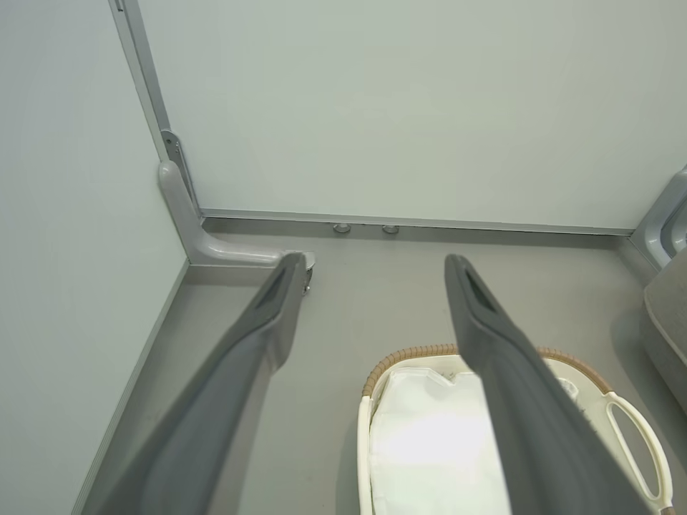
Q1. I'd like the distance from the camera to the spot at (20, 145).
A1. 0.269 m

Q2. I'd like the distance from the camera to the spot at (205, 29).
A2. 0.469 m

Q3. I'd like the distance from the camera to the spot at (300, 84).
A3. 0.520 m

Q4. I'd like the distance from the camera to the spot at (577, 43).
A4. 0.470 m

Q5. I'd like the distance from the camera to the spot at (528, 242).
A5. 0.784 m

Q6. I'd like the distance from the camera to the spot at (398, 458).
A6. 0.406 m

